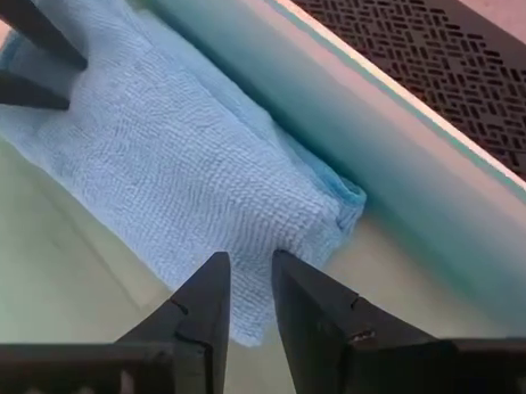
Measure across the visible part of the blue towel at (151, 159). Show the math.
Real size ~ 7.6 cm
Endpoints: (100, 221), (224, 75)
Size in pixels = sqrt((224 - 100)**2 + (221 - 75)**2) = 192 px
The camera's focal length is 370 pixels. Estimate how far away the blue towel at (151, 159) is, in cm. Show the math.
Distance = focal length * real size / size in pixels = 370 * 7.6 / 192 = 14.6 cm
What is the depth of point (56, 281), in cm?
16.1
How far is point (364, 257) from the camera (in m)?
0.138
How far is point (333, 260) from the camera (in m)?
0.140
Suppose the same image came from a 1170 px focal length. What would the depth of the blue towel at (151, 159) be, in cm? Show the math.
Distance = focal length * real size / size in pixels = 1170 * 7.6 / 192 = 46.3 cm
